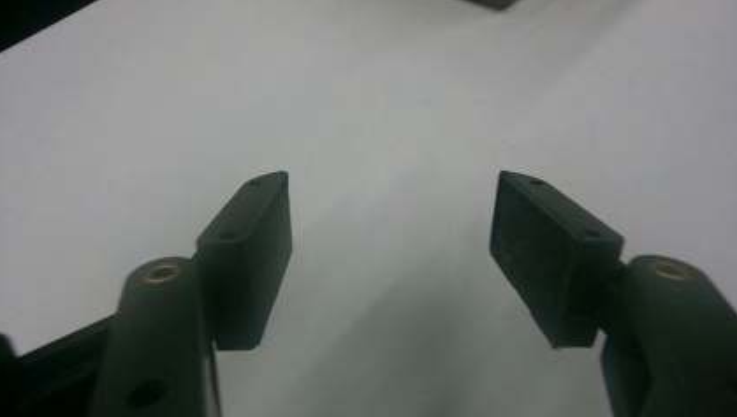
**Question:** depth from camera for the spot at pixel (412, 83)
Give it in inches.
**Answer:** Around 7.2 inches.

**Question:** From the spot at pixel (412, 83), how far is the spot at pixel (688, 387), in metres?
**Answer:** About 0.159 metres.

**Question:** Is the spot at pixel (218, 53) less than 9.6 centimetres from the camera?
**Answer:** no

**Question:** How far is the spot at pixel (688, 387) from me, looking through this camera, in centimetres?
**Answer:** Depth: 4.9 centimetres.

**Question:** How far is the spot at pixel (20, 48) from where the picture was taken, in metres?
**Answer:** That's 0.300 metres.

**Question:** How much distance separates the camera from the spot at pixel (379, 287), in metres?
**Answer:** Roughly 0.125 metres from the viewpoint.

